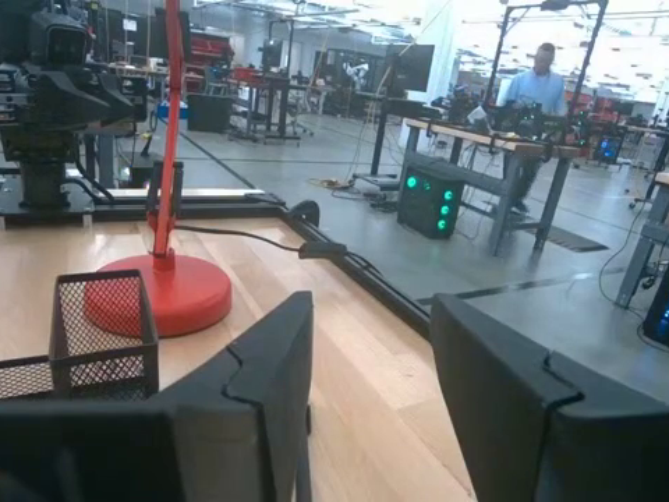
<question>At what distance from the camera does the spot at (273, 350) appear, in millimetres?</question>
<answer>75</answer>
<question>Could you estimate how far the spot at (423, 246) is from the camera, in millimetres?</question>
<answer>3273</answer>
<question>Does the camera see the spot at (204, 434) from a shorter distance than the spot at (558, 135)? Reply YES or NO.</question>
<answer>YES.</answer>
<question>Is the spot at (340, 293) at less than 300mm from the camera? Reply YES or NO.</question>
<answer>NO.</answer>
<question>Along the viewing direction, how far away is the spot at (410, 221), in millimetres?</question>
<answer>3621</answer>
<question>How far into the scene is the spot at (134, 215), counting from the camera, in millimetres?</question>
<answer>700</answer>
